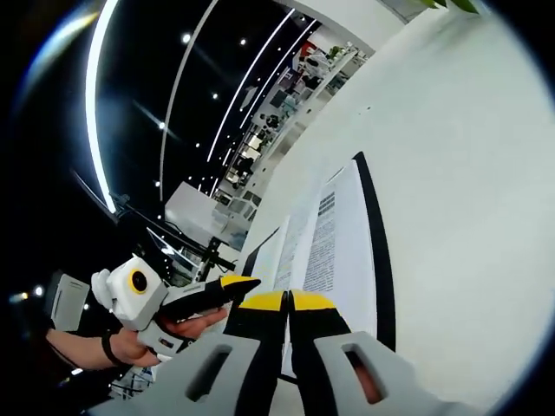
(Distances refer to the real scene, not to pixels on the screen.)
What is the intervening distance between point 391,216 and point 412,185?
0.039 meters

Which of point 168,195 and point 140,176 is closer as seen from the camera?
point 140,176

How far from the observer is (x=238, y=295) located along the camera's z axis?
0.669 ft

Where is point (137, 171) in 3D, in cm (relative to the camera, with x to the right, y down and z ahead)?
(-292.4, -81.2, 271.4)

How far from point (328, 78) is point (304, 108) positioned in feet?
1.896

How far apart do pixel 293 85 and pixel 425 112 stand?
5104 mm

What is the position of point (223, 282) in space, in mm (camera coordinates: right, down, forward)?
(-75, 86, 205)

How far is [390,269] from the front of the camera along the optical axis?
12.9cm

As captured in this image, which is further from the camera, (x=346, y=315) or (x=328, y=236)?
(x=328, y=236)

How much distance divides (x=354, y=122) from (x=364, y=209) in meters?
0.278

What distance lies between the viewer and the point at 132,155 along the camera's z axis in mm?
2349

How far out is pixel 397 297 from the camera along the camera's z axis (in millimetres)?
109

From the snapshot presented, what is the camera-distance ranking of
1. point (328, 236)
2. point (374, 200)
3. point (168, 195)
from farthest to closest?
point (168, 195) > point (328, 236) > point (374, 200)

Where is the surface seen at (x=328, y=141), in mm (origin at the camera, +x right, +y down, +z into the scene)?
(120, -194, 472)

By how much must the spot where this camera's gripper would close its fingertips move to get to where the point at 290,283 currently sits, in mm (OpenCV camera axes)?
(4, 41, 124)

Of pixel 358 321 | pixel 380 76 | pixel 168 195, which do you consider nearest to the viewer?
pixel 358 321

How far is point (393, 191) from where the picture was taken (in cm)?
17.2

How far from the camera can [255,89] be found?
5197mm

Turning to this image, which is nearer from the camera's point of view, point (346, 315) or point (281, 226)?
point (346, 315)

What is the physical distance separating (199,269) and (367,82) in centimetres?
83.4

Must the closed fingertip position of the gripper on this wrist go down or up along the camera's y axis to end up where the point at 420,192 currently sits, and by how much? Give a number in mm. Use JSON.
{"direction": "up", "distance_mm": 80}

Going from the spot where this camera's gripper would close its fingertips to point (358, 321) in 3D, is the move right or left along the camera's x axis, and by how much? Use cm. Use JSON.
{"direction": "right", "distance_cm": 5.4}

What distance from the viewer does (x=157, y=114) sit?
2279mm

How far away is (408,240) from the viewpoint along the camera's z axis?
0.127 m

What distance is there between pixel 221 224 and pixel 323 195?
14.027 ft

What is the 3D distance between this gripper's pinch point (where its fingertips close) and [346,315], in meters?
0.055

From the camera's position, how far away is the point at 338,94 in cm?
70.9
